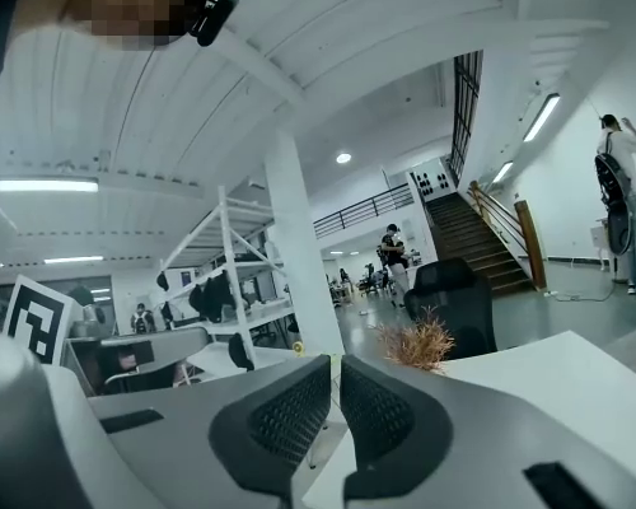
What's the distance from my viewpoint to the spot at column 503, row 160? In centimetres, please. 292.4 cm
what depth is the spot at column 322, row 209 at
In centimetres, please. 763.6 cm
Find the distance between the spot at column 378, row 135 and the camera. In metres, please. 5.758 m
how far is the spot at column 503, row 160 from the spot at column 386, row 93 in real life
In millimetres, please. 3431 mm
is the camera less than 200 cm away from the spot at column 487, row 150 No
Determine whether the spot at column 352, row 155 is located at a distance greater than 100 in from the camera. Yes
